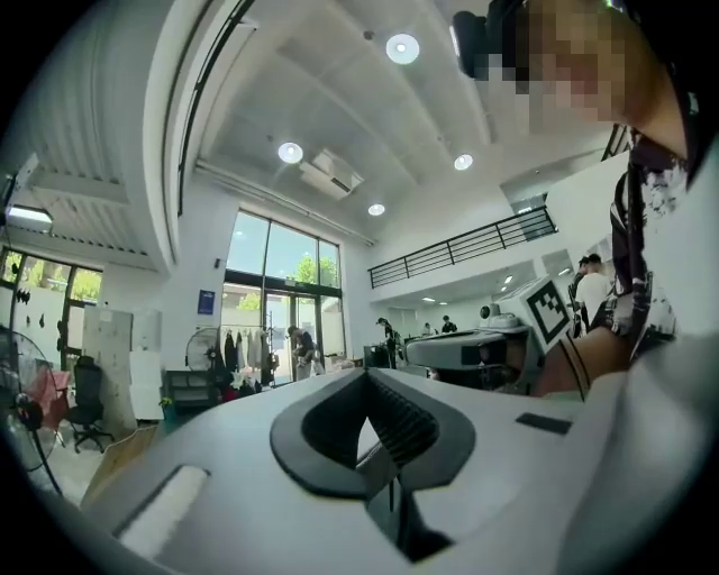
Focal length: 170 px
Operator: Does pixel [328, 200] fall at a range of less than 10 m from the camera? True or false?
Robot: true
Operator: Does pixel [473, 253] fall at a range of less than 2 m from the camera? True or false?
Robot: false
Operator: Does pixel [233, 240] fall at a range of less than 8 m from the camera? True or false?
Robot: true
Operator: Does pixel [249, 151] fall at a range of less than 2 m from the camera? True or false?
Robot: false
